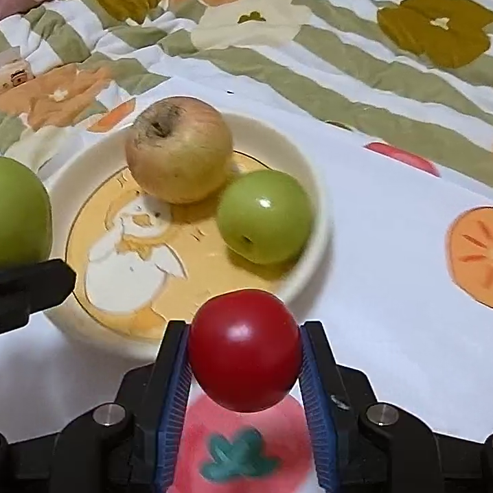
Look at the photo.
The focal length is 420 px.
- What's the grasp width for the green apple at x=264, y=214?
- Roughly 53 millimetres.
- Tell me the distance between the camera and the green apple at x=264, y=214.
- Roughly 224 millimetres.
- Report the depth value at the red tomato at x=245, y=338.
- Roughly 102 millimetres.
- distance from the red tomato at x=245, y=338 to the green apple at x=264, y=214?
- Roughly 127 millimetres.
